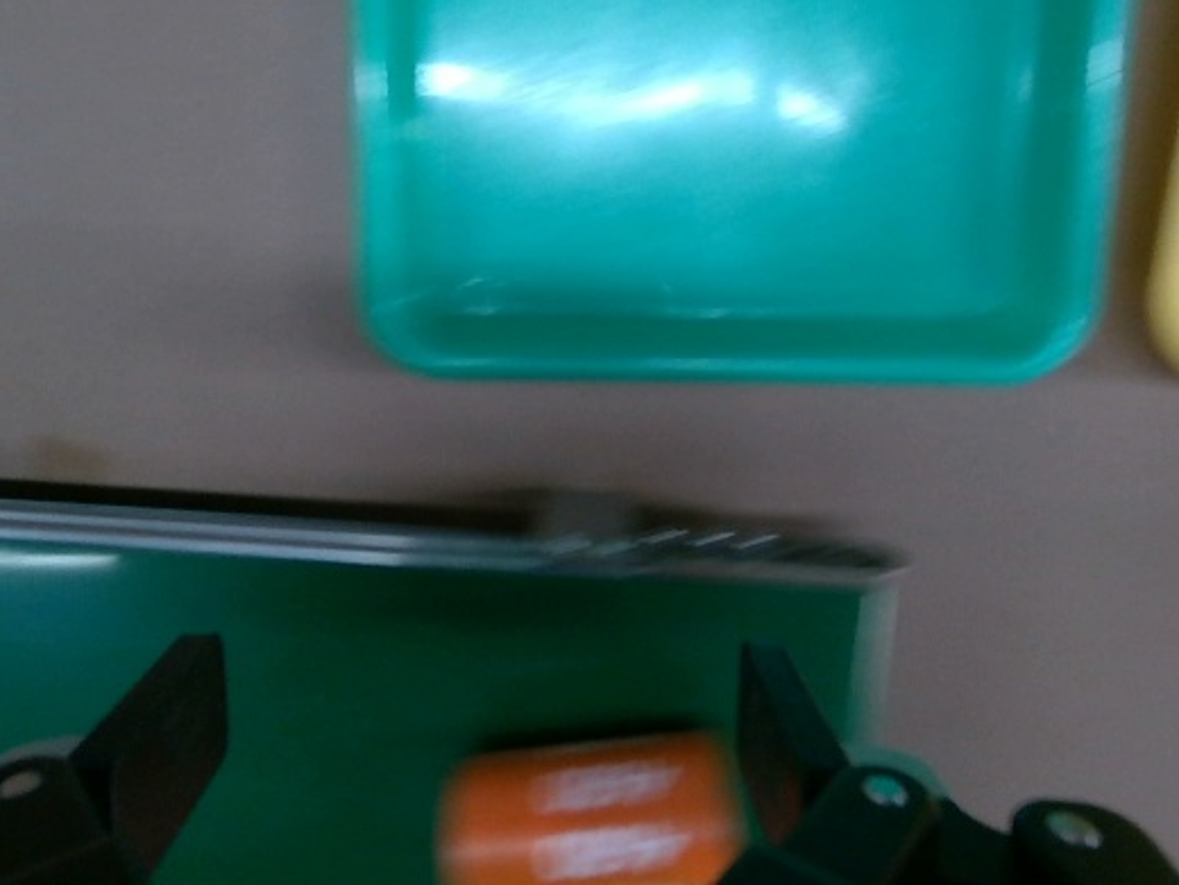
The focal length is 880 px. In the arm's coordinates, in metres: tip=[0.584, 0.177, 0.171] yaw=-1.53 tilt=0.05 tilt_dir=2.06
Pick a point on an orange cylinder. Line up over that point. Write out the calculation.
Orange cylinder: at (640, 811)
Spot straight below the gripper: (537, 436)
Gap right in the image ~ 0.035 m
Gap up in the image ~ -0.099 m
Image right, in the arm's axes = (cos(yaw), sin(yaw)) = (cos(-1.53), sin(-1.53)) = (0.041, -0.999)
Image up, in the arm's axes = (-sin(yaw), cos(yaw)) = (0.999, 0.041)
Move = gap right * image right + gap up * image up = 0.035 * (0.041, -0.999) + (-0.099) * (0.999, 0.041) = (-0.097, -0.039) m
New position = tip + move = (0.584, 0.177) + (-0.097, -0.039) = (0.487, 0.138) m
Length of the move = sqrt((-0.097)**2 + (-0.039)**2) = 0.105 m
Lined up before moving (within 0.02 m)? 0.105 >= 0.02, so no
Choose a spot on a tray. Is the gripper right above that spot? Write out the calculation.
Tray: at (740, 80)
Spot straight below the gripper: (537, 436)
Gap right in the image ~ 0.073 m
Gap up in the image ~ 0.130 m
Image right, in the arm's axes = (cos(yaw), sin(yaw)) = (cos(-1.53), sin(-1.53)) = (0.041, -0.999)
Image up, in the arm's axes = (-sin(yaw), cos(yaw)) = (0.999, 0.041)
Move = gap right * image right + gap up * image up = 0.073 * (0.041, -0.999) + 0.130 * (0.999, 0.041) = (0.133, -0.068) m
New position = tip + move = (0.584, 0.177) + (0.133, -0.068) = (0.717, 0.109) m
Length of the move = sqrt(0.133**2 + (-0.068)**2) = 0.149 m
Lined up (within 0.02 m)? 0.149 >= 0.02, so no
